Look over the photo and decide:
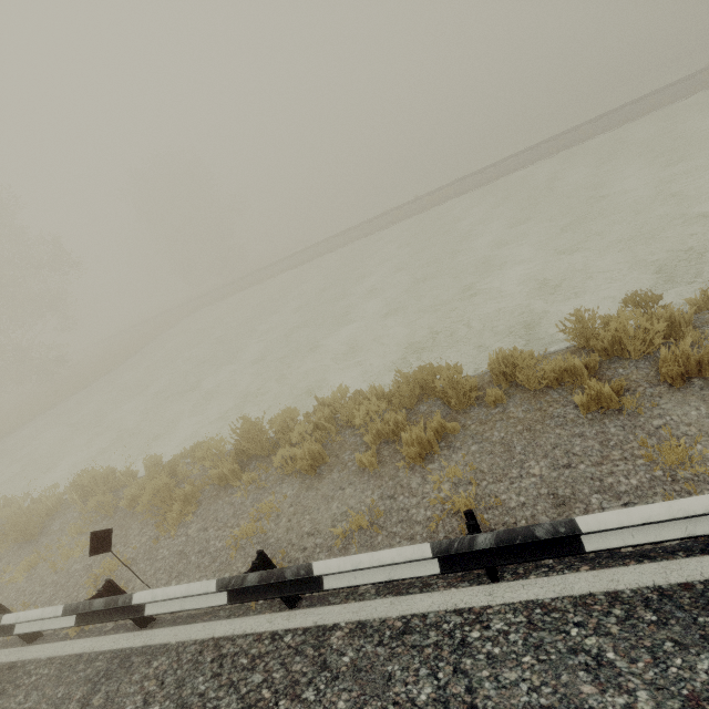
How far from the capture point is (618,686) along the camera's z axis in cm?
215

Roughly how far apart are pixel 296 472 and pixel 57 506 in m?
6.51

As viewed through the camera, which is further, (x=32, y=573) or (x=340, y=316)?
(x=340, y=316)

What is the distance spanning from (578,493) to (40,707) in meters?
5.92

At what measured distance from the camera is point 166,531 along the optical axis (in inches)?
225

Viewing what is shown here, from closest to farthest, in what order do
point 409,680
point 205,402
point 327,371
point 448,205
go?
point 409,680 → point 327,371 → point 205,402 → point 448,205

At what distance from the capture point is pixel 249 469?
6293mm

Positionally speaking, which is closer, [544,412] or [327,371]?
[544,412]

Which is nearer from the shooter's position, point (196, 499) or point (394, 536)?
point (394, 536)

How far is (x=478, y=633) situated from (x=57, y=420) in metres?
23.1

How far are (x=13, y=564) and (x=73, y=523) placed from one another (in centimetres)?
140

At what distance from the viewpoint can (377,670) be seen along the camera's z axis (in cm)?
274

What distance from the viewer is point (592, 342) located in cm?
497

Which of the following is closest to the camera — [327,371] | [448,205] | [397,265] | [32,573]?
[32,573]

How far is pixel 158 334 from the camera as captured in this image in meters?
32.0

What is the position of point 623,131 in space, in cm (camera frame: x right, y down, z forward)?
(1863, -1548, 2458)

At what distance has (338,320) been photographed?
13.9m

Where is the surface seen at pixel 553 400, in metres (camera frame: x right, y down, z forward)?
(2.63, 0.61, 4.68)

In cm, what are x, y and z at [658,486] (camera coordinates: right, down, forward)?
(276, 120, 322)

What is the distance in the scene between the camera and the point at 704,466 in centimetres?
321

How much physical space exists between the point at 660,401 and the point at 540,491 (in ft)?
5.89

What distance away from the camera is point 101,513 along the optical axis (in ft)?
23.4
